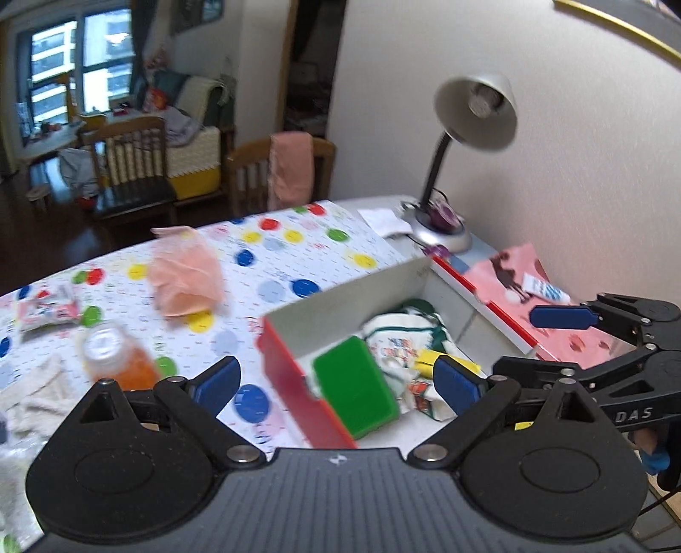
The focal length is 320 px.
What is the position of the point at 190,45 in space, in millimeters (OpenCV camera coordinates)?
(-1421, -2293, 2173)

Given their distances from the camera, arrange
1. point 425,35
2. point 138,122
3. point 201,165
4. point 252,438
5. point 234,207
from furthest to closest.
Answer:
point 201,165
point 138,122
point 234,207
point 425,35
point 252,438

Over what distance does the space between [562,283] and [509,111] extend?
465 millimetres

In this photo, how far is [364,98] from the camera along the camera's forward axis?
0.952m

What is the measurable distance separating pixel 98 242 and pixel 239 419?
1.984 metres

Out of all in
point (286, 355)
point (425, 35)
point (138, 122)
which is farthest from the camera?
point (138, 122)

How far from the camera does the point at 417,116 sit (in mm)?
824

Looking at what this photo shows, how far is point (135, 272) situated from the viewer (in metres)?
0.486

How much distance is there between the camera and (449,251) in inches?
25.15

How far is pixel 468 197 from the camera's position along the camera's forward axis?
0.792 metres

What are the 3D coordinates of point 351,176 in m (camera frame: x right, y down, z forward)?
(0.051, -0.399, 1.145)

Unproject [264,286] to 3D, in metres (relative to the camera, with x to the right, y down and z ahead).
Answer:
(-0.120, 0.005, 0.511)

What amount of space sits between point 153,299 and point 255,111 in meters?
1.843

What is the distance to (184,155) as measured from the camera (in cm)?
160.3

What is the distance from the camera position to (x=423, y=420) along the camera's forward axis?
36.5 cm

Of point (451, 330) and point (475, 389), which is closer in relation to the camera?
point (475, 389)

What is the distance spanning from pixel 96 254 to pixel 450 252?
195.2 cm

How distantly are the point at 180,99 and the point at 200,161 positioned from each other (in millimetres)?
783

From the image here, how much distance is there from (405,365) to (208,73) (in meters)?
2.587

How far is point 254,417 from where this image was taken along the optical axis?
0.343 m

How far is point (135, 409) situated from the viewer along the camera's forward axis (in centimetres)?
7.4

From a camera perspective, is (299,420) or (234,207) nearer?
(299,420)

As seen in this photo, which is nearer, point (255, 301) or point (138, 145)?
point (255, 301)
